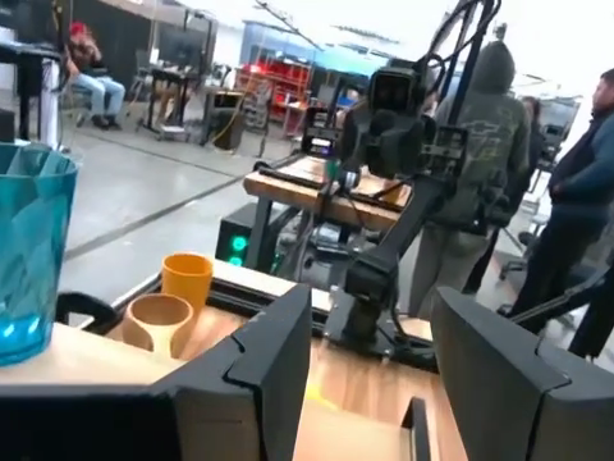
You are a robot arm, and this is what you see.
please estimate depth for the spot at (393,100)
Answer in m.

about 0.468 m

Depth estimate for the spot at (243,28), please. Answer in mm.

about 5381 mm

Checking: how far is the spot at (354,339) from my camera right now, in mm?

about 725 mm

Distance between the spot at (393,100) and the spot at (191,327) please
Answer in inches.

about 16.7 in

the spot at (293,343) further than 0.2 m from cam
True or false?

false

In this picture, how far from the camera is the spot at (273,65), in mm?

about 5431 mm

